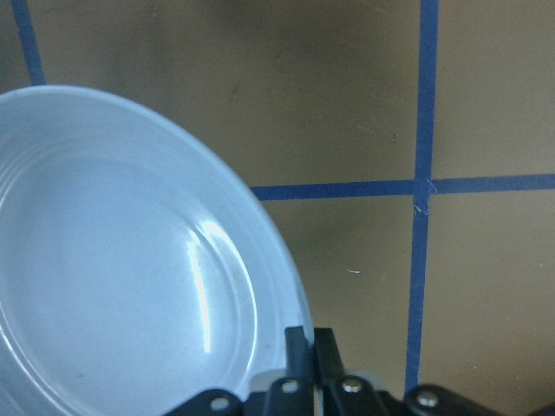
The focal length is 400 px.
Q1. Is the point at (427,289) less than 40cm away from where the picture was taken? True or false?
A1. True.

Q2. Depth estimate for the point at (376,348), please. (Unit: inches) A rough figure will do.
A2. Approx. 12in.

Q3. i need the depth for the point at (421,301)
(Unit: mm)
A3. Approx. 282mm.

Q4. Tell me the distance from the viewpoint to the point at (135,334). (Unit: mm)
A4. Approx. 203mm.

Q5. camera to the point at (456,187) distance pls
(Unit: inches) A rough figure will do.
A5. Approx. 10in.

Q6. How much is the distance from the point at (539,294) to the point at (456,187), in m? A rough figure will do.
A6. Approx. 0.10m.

